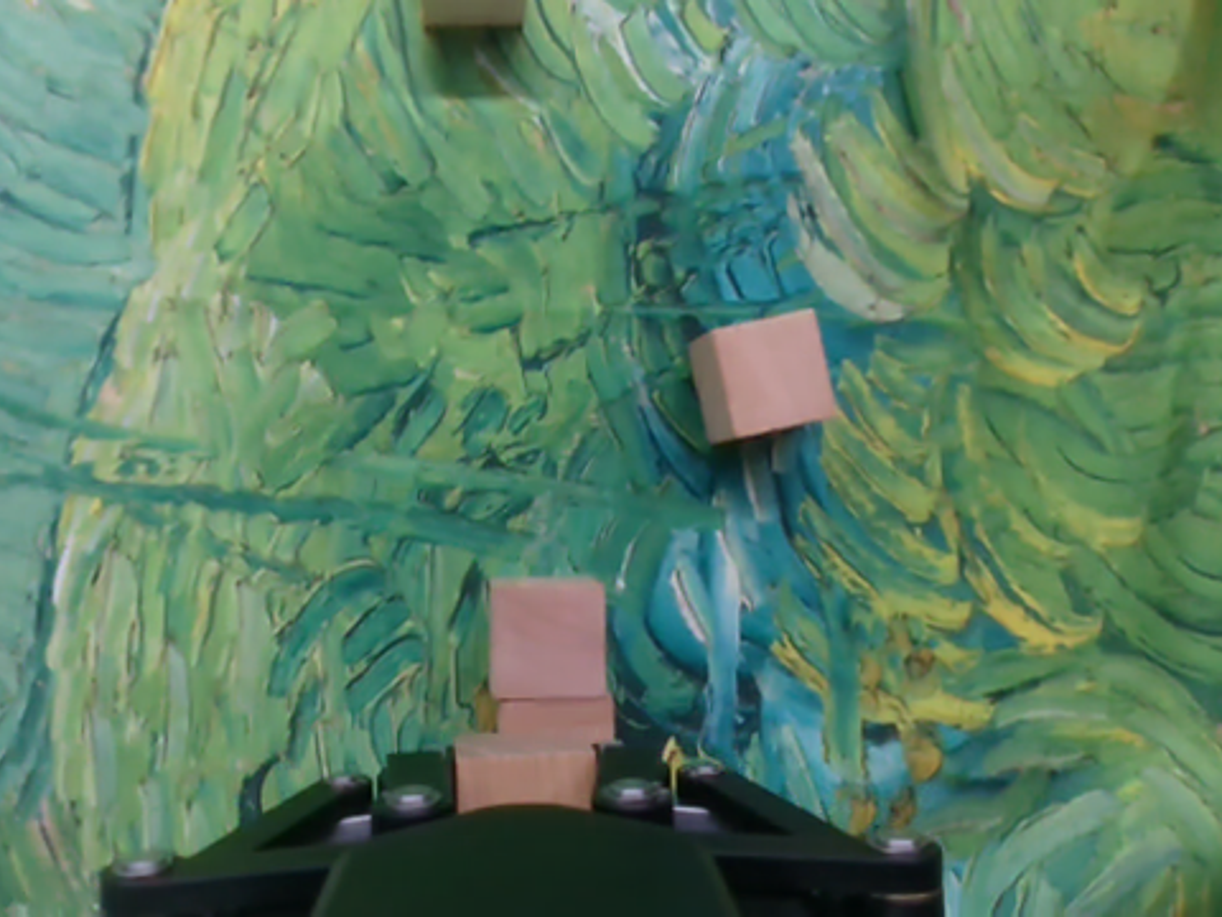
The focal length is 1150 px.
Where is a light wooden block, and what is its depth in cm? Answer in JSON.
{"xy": [520, 714], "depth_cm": 30.2}
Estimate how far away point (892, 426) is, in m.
0.341
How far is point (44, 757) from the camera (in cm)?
31.8
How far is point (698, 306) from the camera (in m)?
0.338
